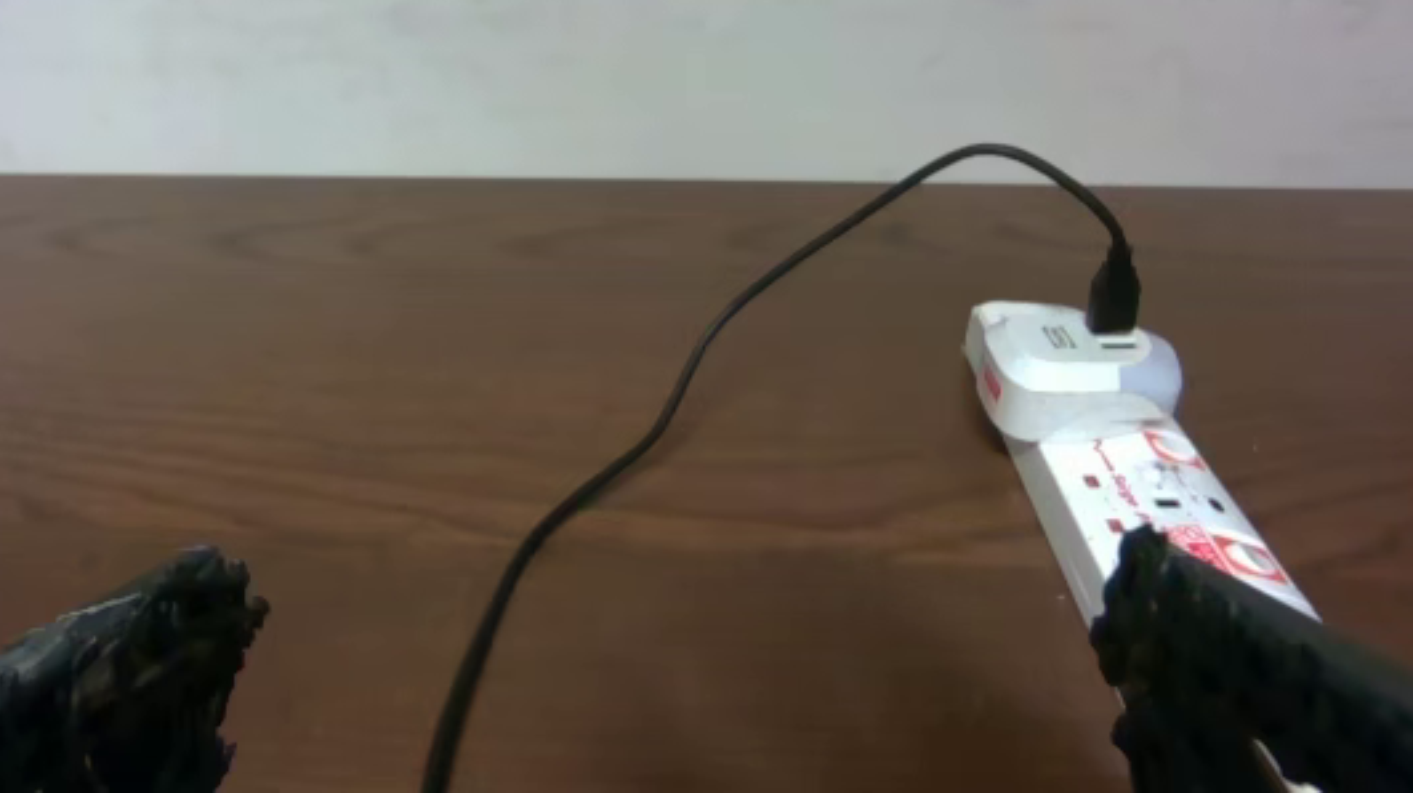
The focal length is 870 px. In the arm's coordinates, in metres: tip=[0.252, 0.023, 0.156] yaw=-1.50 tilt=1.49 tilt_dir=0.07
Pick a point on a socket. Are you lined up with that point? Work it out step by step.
Socket: at (1132, 475)
Going straight down, the gripper lands: below the image
Gap right in the image ~ 0.168 m
Gap up in the image ~ 0.182 m
Image right, in the arm's axes = (cos(yaw), sin(yaw)) = (cos(-1.50), sin(-1.50)) = (0.071, -0.997)
Image up, in the arm's axes = (-sin(yaw), cos(yaw)) = (0.997, 0.071)
Move = gap right * image right + gap up * image up = 0.168 * (0.071, -0.997) + 0.182 * (0.997, 0.071) = (0.193, -0.155) m
Goal = tip + move = (0.252, 0.023) + (0.193, -0.155) = (0.445, -0.132) m
Length of the move = sqrt(0.193**2 + (-0.155)**2) = 0.248 m
Lined up (within 0.02 m)? 0.248 >= 0.02, so no
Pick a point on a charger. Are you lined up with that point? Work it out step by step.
Charger: at (690, 368)
Going straight down, the gripper lands: below the image
Gap right in the image ~ 0.008 m
Gap up in the image ~ 0.285 m
Image right, in the arm's axes = (cos(yaw), sin(yaw)) = (cos(-1.50), sin(-1.50)) = (0.071, -0.997)
Image up, in the arm's axes = (-sin(yaw), cos(yaw)) = (0.997, 0.071)
Move = gap right * image right + gap up * image up = 0.008 * (0.071, -0.997) + 0.285 * (0.997, 0.071) = (0.285, 0.012) m
Goal = tip + move = (0.252, 0.023) + (0.285, 0.012) = (0.537, 0.035) m
Length of the move = sqrt(0.285**2 + 0.012**2) = 0.285 m
Lined up (within 0.02 m)? 0.285 >= 0.02, so no
